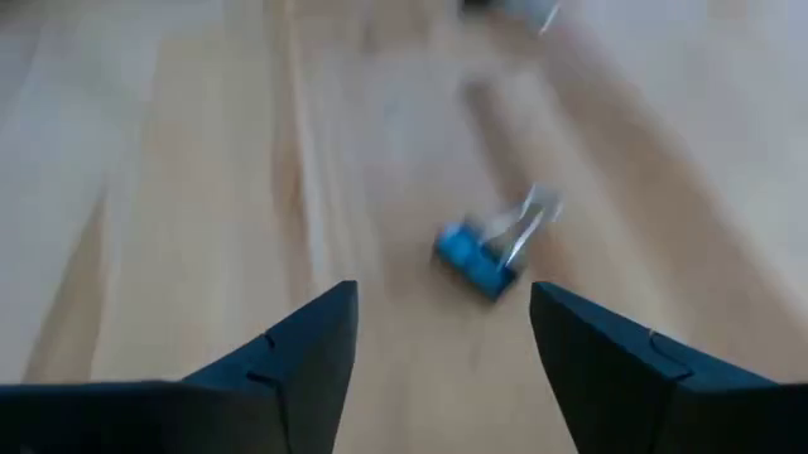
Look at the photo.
Relative to the end effector, the small blue binder clip seen at (477, 257) falls on the right.
Measured along the approach axis, the fingertips are short of the small blue binder clip seen at (477, 257) by 0.053 meters.
